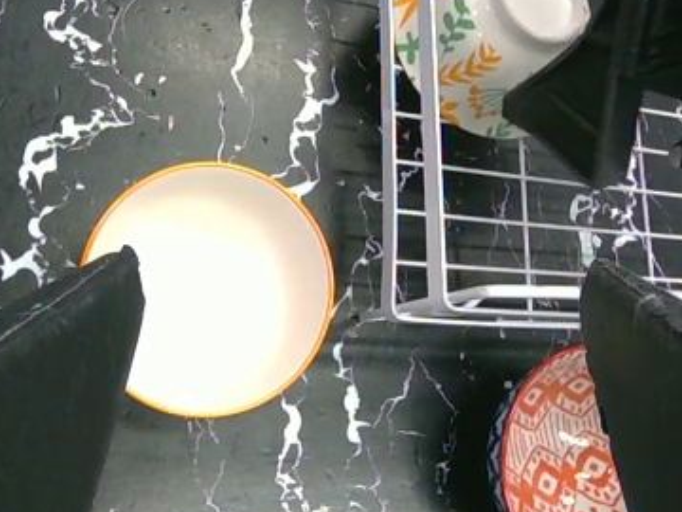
[INFO] fingers to the dish rack at <491, 232> forward along the tool axis (m): 0.180
[INFO] end effector approach distance the red patterned bowl at <563, 493> (m): 0.048
